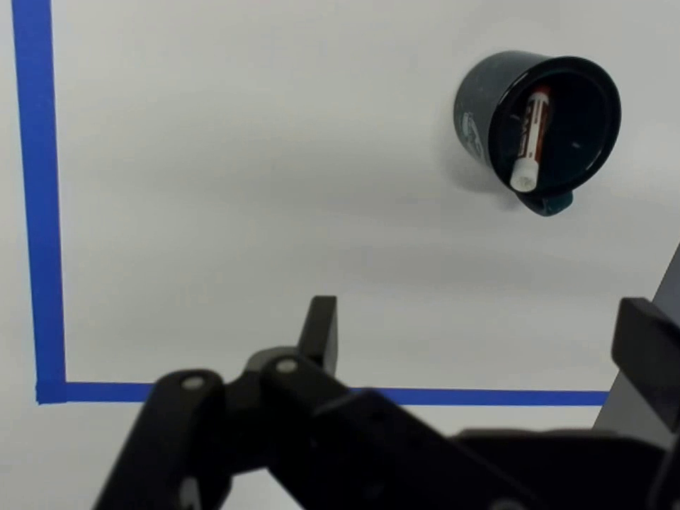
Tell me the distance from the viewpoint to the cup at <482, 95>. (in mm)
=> 386mm
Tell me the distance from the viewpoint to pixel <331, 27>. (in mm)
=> 406mm
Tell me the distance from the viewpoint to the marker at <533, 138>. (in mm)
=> 379mm
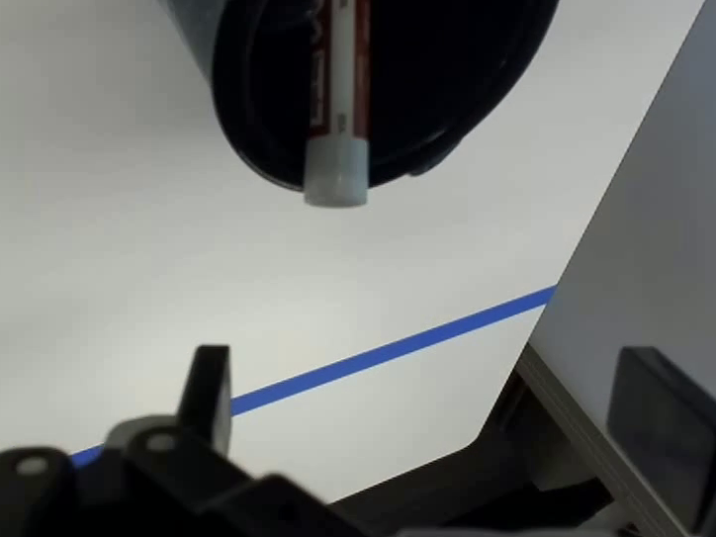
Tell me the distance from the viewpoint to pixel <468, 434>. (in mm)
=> 748mm
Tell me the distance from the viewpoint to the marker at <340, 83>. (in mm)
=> 203mm
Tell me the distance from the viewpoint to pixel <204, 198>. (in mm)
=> 333mm
